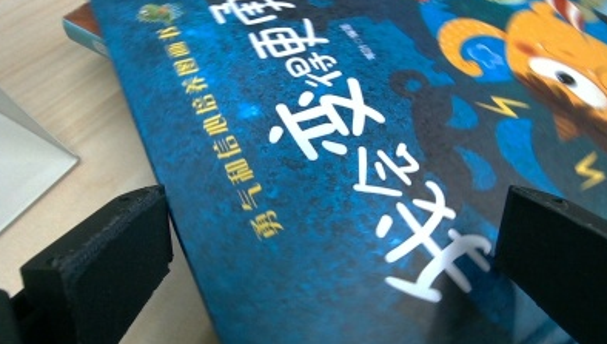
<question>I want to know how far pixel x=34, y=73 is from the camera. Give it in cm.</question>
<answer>16.2</answer>
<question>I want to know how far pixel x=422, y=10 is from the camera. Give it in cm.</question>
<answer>16.9</answer>
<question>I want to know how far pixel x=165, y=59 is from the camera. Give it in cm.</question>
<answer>11.5</answer>
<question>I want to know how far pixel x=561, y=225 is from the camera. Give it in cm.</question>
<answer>7.0</answer>
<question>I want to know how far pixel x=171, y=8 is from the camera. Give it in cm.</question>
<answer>13.5</answer>
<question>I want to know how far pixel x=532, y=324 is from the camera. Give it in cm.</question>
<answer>8.5</answer>
